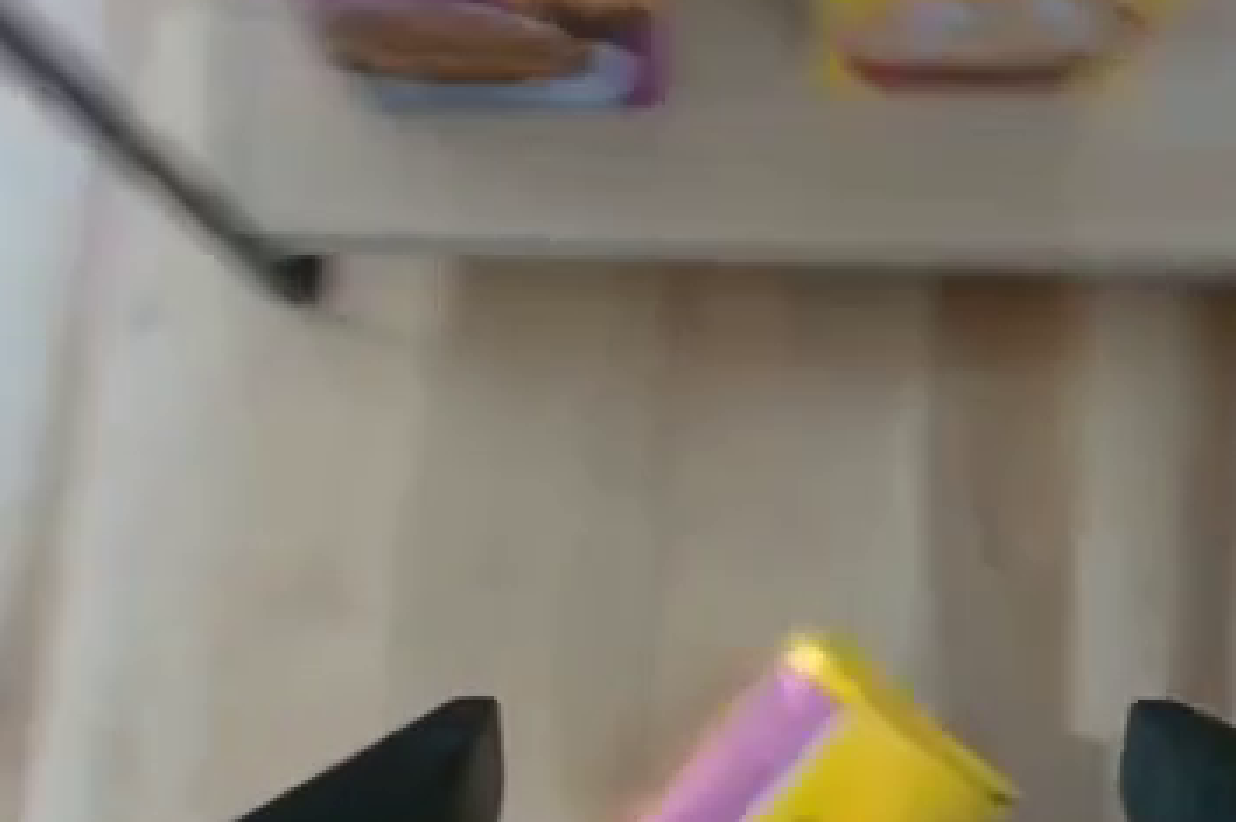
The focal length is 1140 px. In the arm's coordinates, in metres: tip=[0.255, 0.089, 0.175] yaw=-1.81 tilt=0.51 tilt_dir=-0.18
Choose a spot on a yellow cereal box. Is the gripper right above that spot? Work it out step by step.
Yellow cereal box: pixel (831, 806)
Where the gripper would land: (808, 752)
Error right in the picture ~ 0.003 m
Error up in the picture ~ -0.008 m
Picture right, in the arm's axes = (cos(yaw), sin(yaw)) = (cos(-1.81), sin(-1.81)) = (-0.237, -0.972)
Picture up, in the arm's axes = (-sin(yaw), cos(yaw)) = (0.972, -0.237)
Move = error right * picture right + error up * picture up = 0.003 * (-0.237, -0.972) + (-0.008) * (0.972, -0.237) = (-0.008, -0.001) m
New position = tip + move = (0.255, 0.089) + (-0.008, -0.001) = (0.247, 0.088) m
Distance to move = sqrt((-0.008)**2 + (-0.001)**2) = 0.008 m
Lined up (within 0.02 m)? 0.008 < 0.02, so yes
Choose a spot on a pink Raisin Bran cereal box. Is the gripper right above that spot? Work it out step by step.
Pink Raisin Bran cereal box: pixel (481, 12)
Where the gripper would land: (808, 752)
Error right in the picture ~ -0.065 m
Error up in the picture ~ 0.153 m
Picture right, in the arm's axes = (cos(yaw), sin(yaw)) = (cos(-1.81), sin(-1.81)) = (-0.237, -0.972)
Picture up, in the arm's axes = (-sin(yaw), cos(yaw)) = (0.972, -0.237)
Move = error right * picture right + error up * picture up = -0.065 * (-0.237, -0.972) + 0.153 * (0.972, -0.237) = (0.164, 0.027) m
New position = tip + move = (0.255, 0.089) + (0.164, 0.027) = (0.419, 0.116) m
Distance to move = sqrt(0.164**2 + 0.027**2) = 0.166 m
Lined up (within 0.02 m)? 0.166 >= 0.02, so no
